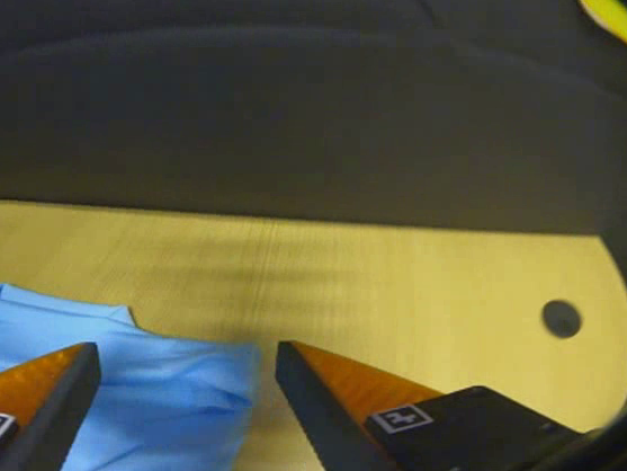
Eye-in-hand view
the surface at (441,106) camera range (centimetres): 25.6
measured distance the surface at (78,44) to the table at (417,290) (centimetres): 38.6
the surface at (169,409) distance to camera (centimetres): 21.8
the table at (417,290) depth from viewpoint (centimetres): 35.7
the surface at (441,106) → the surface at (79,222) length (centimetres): 42.1
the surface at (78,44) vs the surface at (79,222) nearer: surface at (78,44)
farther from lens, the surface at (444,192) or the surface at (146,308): surface at (444,192)
